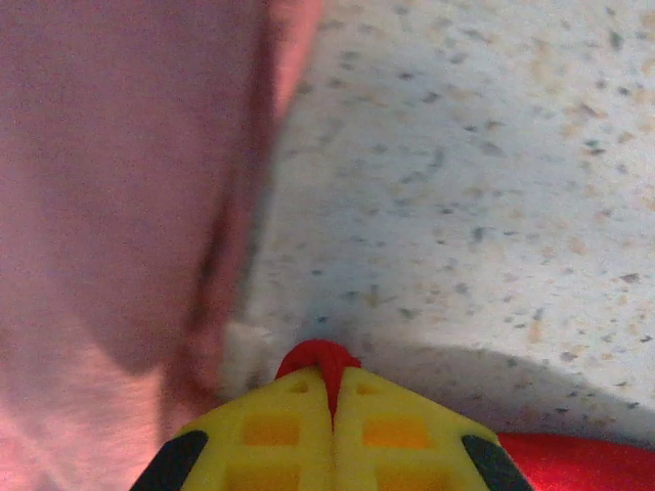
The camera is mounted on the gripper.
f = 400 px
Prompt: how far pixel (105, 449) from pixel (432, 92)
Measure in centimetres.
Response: 10.1 centimetres

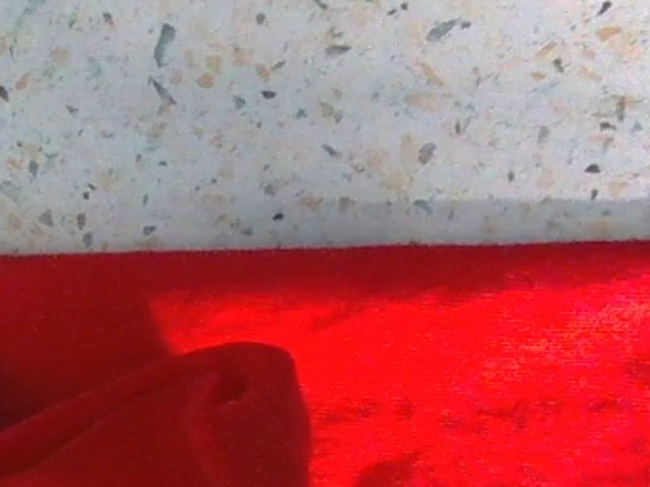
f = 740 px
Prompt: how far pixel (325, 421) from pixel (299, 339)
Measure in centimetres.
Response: 1.3 centimetres

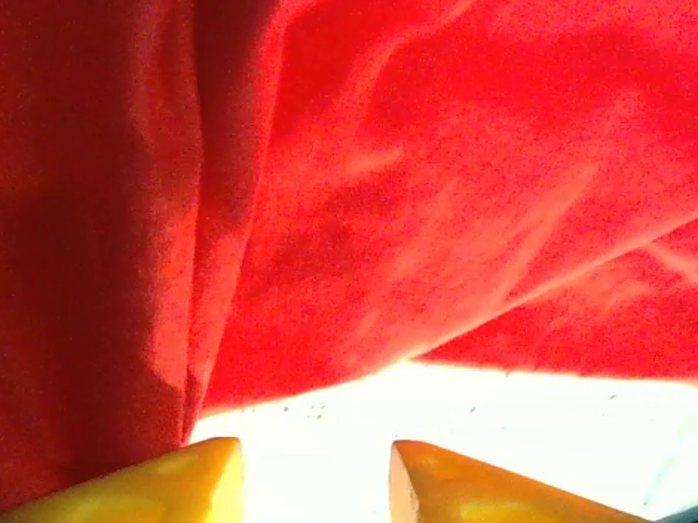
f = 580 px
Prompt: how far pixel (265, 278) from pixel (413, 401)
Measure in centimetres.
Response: 8.4 centimetres

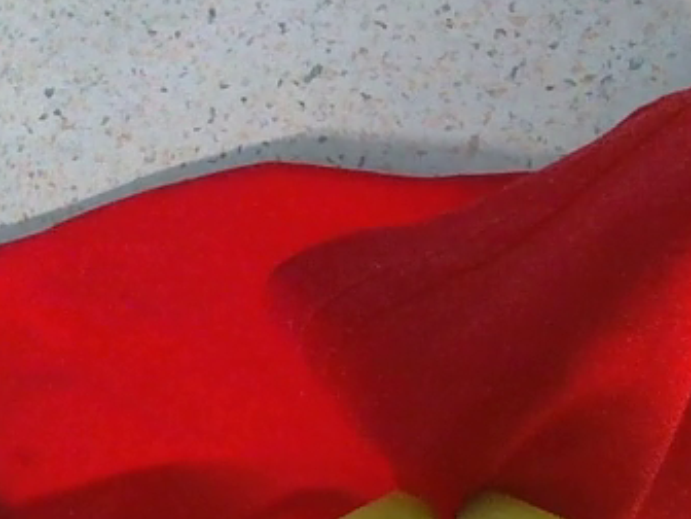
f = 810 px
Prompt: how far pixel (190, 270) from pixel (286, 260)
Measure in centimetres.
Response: 3.4 centimetres

